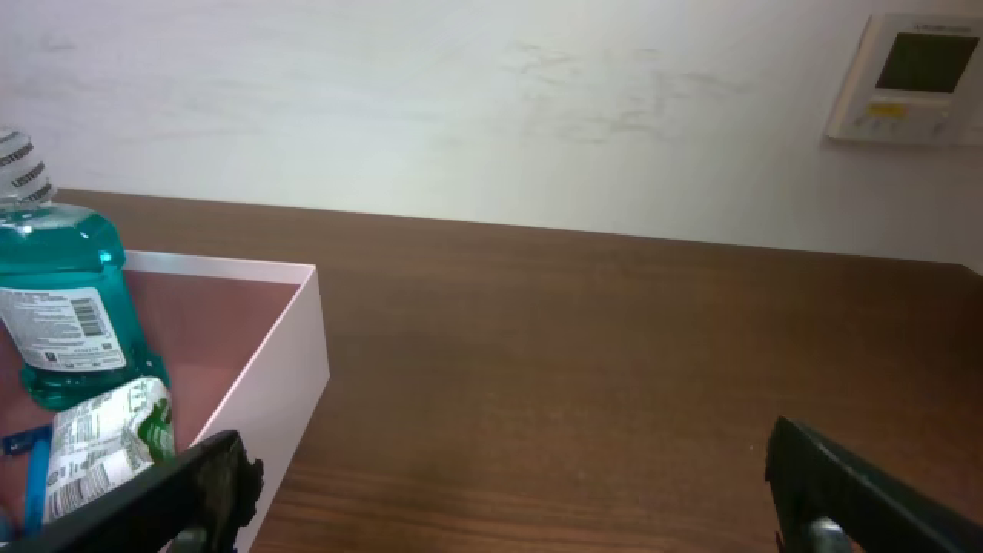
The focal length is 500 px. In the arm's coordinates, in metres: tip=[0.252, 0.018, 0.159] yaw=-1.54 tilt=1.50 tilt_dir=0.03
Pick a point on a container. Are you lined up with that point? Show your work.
Container: pixel (277, 370)
Going straight down, the gripper lands: below the image
Gap right in the image ≈ -0.106 m
Gap up in the image ≈ 0.139 m
Image right, in the arm's axes = (cos(yaw), sin(yaw)) = (cos(-1.54), sin(-1.54)) = (0.031, -1.000)
Image up, in the arm's axes = (-sin(yaw), cos(yaw)) = (1.000, 0.031)
Move = gap right · image right + gap up · image up = -0.106 · (0.031, -1.000) + 0.139 · (1.000, 0.031) = (0.136, 0.110) m
Goal = tip + move = (0.252, 0.018) + (0.136, 0.110) = (0.388, 0.128) m
Distance to move = √(0.136² + 0.110²) = 0.175 m
Lined up (within 0.02 m)? 0.175 ≥ 0.02, so no
